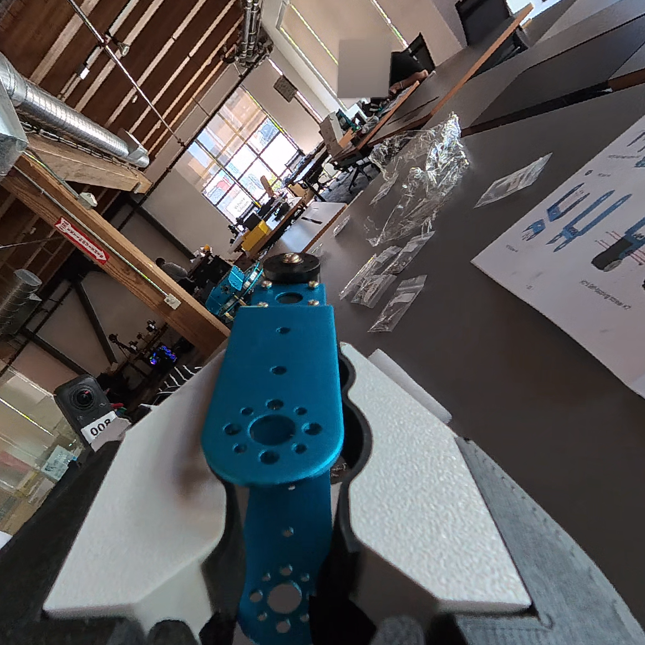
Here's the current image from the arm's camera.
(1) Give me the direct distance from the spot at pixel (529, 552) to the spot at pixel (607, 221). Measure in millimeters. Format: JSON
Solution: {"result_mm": 268}
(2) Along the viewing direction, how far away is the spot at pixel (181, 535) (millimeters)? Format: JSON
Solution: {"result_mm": 67}
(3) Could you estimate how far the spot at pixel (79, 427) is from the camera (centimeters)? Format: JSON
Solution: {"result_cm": 44.3}
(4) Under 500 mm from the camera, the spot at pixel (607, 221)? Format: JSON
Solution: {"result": true}
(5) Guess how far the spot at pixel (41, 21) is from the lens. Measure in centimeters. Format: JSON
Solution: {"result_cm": 399.3}
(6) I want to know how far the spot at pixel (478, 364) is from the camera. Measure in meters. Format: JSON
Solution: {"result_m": 0.278}
